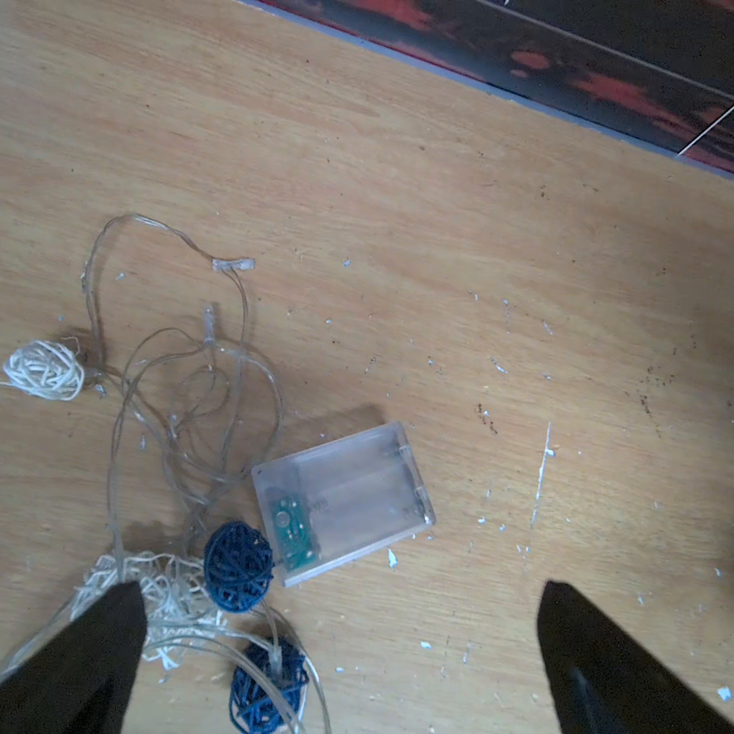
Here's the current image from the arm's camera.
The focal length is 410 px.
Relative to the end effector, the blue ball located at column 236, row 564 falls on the left.
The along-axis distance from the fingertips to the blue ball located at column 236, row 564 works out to 0.052m.
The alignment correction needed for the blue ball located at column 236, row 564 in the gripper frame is 0.038m to the left and 0.052m down.
